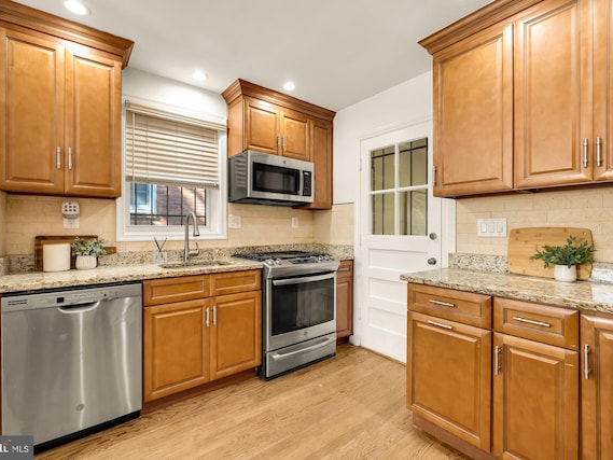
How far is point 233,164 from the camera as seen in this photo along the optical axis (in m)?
2.98

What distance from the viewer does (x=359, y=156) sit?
3249 millimetres

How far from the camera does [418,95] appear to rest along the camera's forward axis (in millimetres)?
2700

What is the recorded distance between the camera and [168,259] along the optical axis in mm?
2688

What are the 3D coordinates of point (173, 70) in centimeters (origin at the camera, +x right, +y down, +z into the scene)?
(-109, -131, 258)

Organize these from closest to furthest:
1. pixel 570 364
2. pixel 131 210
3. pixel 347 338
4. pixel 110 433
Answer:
pixel 570 364
pixel 110 433
pixel 131 210
pixel 347 338

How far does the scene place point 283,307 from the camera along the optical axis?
264cm

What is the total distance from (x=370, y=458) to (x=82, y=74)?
2919 millimetres

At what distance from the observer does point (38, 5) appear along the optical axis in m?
1.84

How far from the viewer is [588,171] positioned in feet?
5.14

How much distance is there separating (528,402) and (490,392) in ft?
0.51

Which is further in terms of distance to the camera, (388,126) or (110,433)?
(388,126)

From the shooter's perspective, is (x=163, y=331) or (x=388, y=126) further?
(x=388, y=126)

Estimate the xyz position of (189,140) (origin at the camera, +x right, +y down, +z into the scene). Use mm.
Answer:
(-1086, -825, 2892)

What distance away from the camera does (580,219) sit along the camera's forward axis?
1.83m

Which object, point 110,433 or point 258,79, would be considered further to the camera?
point 258,79

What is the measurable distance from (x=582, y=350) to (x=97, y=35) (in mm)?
3186

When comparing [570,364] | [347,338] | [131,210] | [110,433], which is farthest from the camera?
[347,338]

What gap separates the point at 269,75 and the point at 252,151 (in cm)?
65

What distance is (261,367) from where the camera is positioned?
258cm

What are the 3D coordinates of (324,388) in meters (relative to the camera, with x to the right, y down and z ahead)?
(0.14, 1.21, 2.40)

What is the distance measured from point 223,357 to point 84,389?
0.86m

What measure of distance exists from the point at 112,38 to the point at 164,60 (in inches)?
14.9
